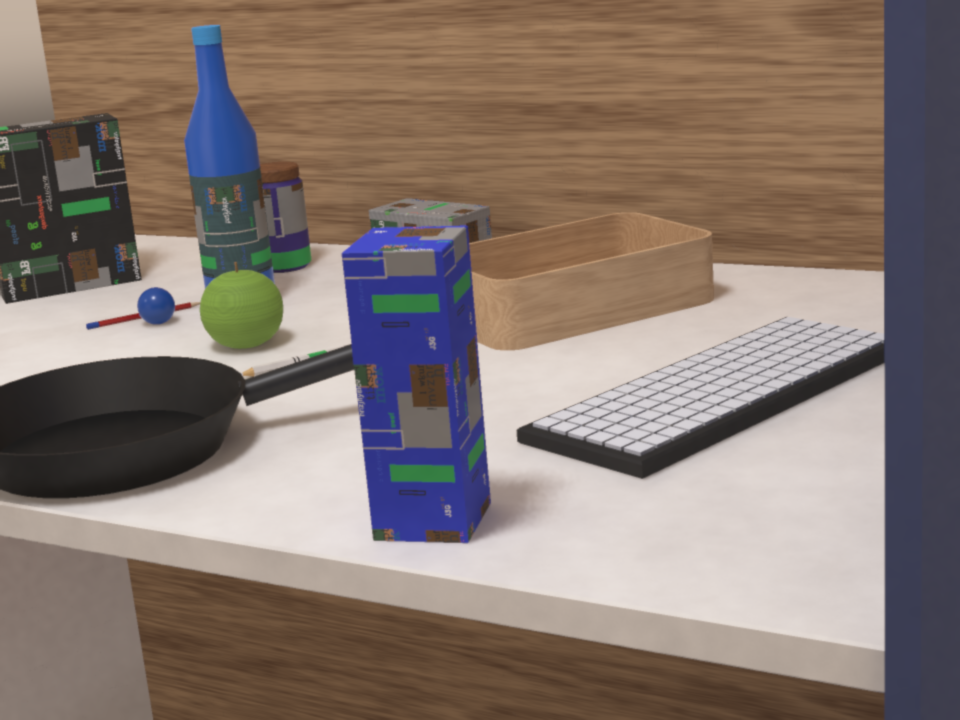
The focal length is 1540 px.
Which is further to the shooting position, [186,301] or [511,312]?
[186,301]

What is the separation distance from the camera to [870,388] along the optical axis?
1275mm

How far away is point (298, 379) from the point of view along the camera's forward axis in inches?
50.57

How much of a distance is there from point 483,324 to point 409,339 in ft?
1.53

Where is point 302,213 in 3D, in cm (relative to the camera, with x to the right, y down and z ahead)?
(-20.9, -17.2, 181.2)

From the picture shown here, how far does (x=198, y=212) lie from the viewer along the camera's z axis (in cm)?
164.0

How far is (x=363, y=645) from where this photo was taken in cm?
212.4

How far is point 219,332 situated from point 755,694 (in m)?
0.80

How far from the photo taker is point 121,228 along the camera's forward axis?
1.81 metres

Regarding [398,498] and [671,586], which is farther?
[398,498]

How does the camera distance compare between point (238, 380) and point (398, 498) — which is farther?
point (238, 380)

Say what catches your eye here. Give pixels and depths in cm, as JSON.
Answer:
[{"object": "keyboard", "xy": [706, 396], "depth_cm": 124.1}, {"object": "bin", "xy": [590, 284], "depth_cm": 147.6}]

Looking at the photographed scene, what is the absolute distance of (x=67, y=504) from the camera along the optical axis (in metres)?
1.17

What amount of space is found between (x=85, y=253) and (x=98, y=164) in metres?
0.10

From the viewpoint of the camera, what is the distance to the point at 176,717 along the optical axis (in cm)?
235.3

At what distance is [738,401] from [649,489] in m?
0.15

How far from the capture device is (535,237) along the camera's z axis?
1.62 m

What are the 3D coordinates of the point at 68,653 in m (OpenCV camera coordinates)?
(-0.780, 0.557, 2.922)
